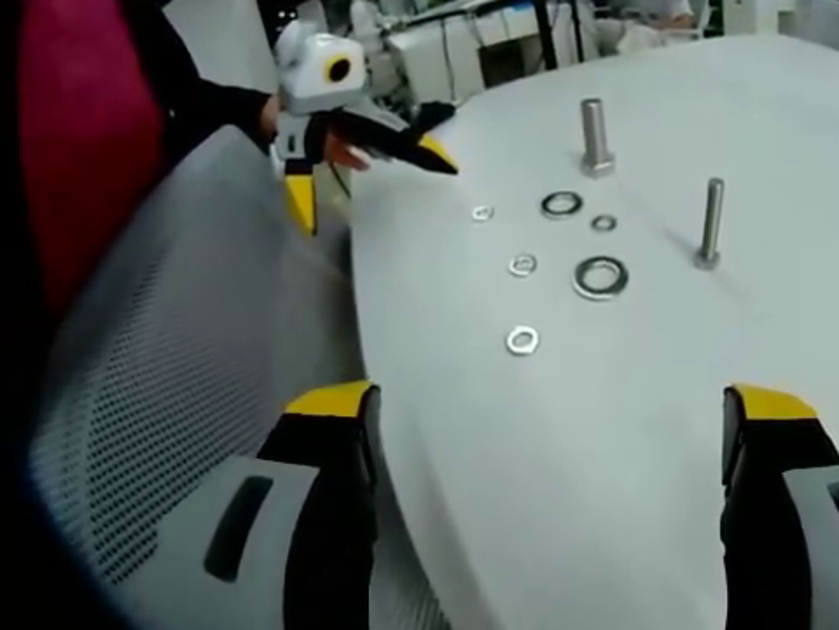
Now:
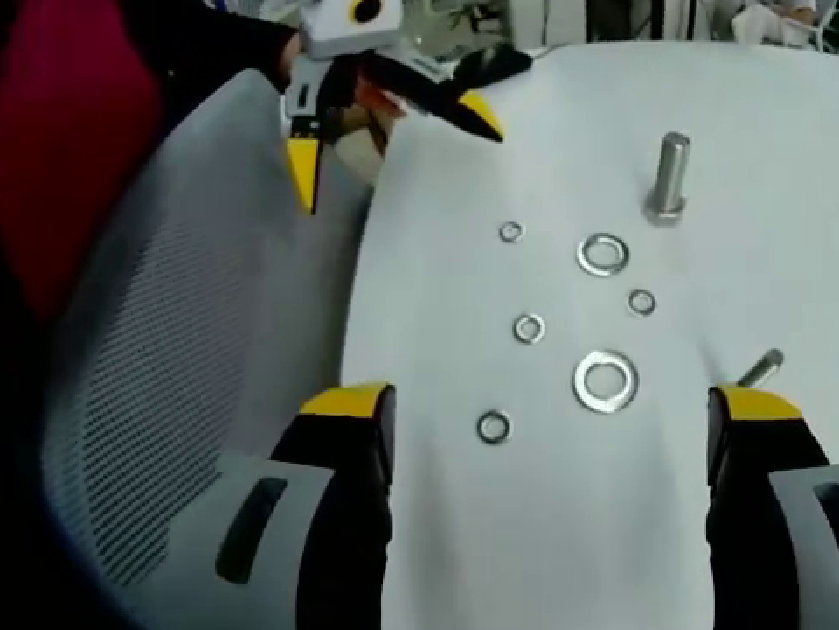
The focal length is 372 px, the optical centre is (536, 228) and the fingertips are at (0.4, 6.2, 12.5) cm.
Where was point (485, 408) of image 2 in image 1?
[507, 330]
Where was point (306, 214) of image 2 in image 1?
[307, 236]
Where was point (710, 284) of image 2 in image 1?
[653, 198]
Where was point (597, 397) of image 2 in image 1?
[596, 290]
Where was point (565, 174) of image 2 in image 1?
[512, 167]
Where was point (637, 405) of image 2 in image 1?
[631, 285]
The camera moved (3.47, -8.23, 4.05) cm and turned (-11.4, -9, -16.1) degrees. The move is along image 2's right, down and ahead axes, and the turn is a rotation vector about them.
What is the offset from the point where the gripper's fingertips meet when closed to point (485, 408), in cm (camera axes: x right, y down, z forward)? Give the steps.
Match in image 1: (507, 330)
Lens distortion: too large to triangulate
Depth by eye: about 18.3 cm
Right of the camera: about -2.8 cm
Down from the camera: about 9.7 cm
From the fingertips = (right, down, depth) - fingertips = (-2.8, 9.7, 18.3) - (0.4, 6.2, 12.5) = (-3.2, 3.5, 5.8) cm
Would the fingertips close on that exact spot? no
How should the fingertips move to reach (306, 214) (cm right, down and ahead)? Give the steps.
Match in image 1: (307, 236)
Lens distortion: large, but it mostly cancels out here
Without the rotation = (307, 236) rotated by (11.4, 9, 16.1) degrees = (391, 111)
Shift in y = 111 - 214 = -103 px
Pixels from centre = 111 - 228 = -117 px
Depth = (focal length * move down - pixels from centre * move ahead) / shift = (372 * (-8.23) - (-117) * 4.05) / (-103) = (-3061.56 - (-473.85)) / (-103) = -2587.71 / (-103) = 25.1 cm
Right of the camera: about -18.0 cm
Down from the camera: about -1.1 cm
From the fingertips = (right, down, depth) - fingertips = (-18.0, -1.1, 25.1) - (0.4, 6.2, 12.5) = (-18.4, -7.3, 12.6) cm
Would the fingertips close on that exact spot? no
